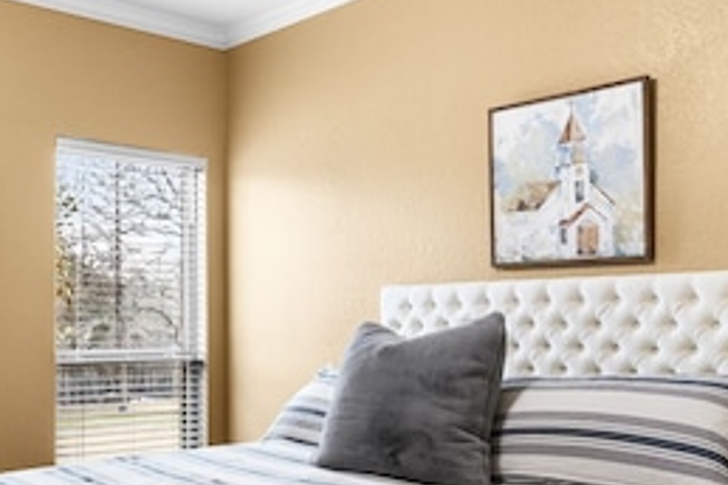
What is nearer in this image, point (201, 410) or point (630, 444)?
point (630, 444)

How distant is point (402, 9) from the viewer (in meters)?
4.04

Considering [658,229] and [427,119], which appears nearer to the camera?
[658,229]

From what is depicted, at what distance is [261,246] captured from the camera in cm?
458

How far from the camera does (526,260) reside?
3523 millimetres

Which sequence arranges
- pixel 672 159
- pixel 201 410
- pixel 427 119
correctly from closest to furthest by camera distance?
pixel 672 159 < pixel 427 119 < pixel 201 410

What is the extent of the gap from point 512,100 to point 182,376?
209 centimetres

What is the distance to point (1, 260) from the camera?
151 inches

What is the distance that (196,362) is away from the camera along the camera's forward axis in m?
4.63

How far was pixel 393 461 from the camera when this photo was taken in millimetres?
2738

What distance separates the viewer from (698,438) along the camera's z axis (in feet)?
8.33

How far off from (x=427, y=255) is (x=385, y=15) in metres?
1.04

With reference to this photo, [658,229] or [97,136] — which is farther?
[97,136]

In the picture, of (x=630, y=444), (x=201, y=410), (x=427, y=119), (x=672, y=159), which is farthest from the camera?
(x=201, y=410)

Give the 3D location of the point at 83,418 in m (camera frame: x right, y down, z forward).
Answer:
(-1.30, 0.82, 4.16)

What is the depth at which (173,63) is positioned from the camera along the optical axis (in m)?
4.59

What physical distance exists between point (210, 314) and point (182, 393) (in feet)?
1.39

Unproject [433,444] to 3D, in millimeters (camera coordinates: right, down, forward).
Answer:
(188, 577, 2701)

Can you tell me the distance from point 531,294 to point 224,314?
1813mm

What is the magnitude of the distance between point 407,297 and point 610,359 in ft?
2.94

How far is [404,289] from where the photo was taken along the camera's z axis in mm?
3857

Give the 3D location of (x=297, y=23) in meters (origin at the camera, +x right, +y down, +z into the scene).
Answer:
(-0.33, -1.01, 4.47)

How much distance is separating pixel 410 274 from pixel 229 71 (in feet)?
5.26
